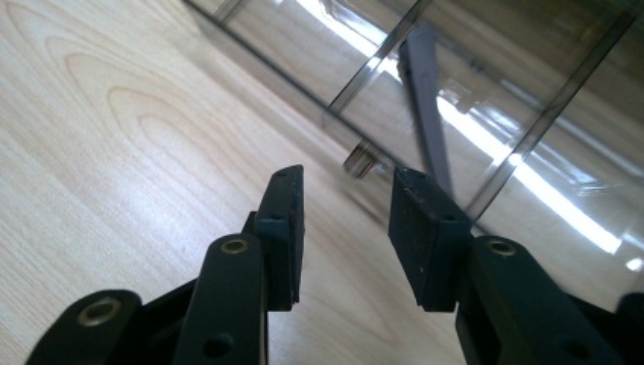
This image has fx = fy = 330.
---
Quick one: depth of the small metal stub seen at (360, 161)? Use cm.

12.8 centimeters

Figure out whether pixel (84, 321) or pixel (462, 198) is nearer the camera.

Pixel (84, 321)

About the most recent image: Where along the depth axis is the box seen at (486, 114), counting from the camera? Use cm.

14.8 centimeters

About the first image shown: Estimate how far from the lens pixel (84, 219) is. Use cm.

14.9 centimeters

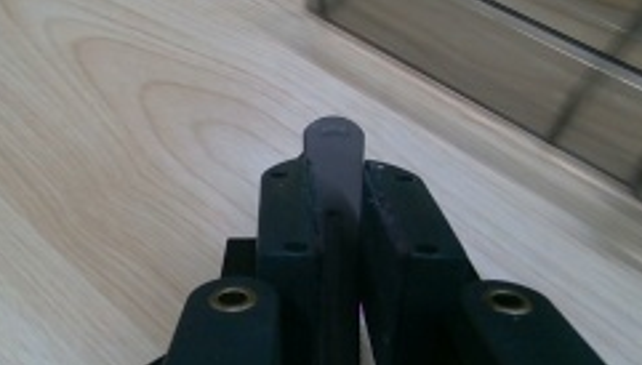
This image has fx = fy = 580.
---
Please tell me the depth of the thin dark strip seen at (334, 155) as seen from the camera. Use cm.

9.2 centimeters

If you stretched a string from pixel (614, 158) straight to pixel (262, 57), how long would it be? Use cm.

9.3 centimeters

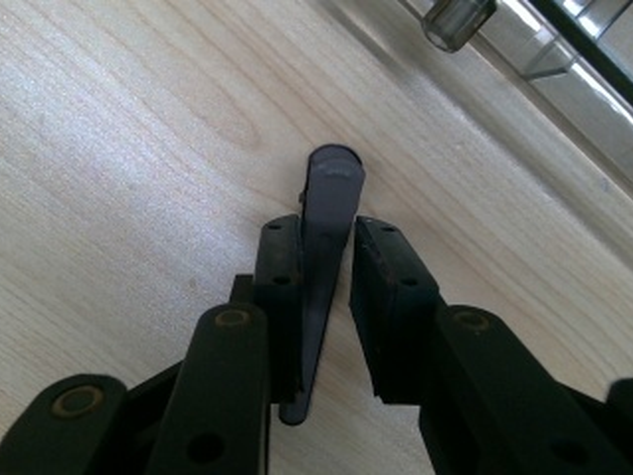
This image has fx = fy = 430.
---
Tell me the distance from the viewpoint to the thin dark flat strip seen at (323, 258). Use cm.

9.3 centimeters

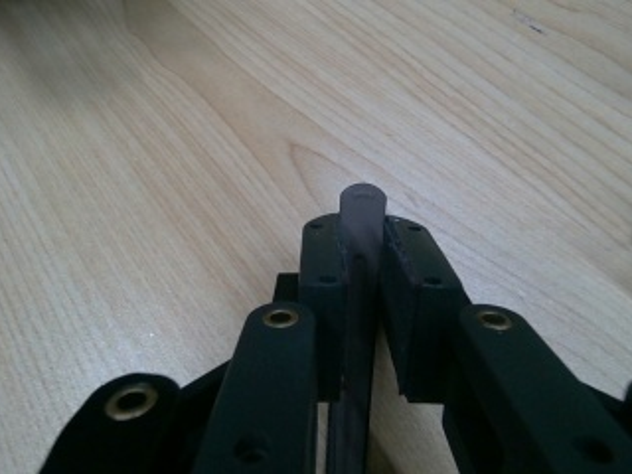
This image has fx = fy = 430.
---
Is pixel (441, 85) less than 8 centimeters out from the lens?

Nope

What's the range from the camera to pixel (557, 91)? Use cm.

14.5 centimeters

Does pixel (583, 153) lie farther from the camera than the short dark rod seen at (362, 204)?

Yep

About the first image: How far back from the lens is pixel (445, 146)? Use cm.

14.7 centimeters

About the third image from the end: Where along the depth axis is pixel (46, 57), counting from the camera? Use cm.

16.4 centimeters

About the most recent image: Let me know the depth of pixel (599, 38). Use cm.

15.7 centimeters

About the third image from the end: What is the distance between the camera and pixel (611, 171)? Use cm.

13.8 centimeters

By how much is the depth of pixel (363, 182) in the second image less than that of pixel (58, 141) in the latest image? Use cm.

5.9 centimeters

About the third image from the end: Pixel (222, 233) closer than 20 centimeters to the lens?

Yep

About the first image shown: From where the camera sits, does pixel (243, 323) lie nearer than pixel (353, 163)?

Yep

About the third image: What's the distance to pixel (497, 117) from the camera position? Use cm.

10.6 centimeters

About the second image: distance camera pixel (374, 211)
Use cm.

8.6 centimeters

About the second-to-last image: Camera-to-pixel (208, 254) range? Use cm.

11.2 centimeters

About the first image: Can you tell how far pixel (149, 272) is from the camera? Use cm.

14.4 centimeters

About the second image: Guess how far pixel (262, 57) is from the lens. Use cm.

16.2 centimeters

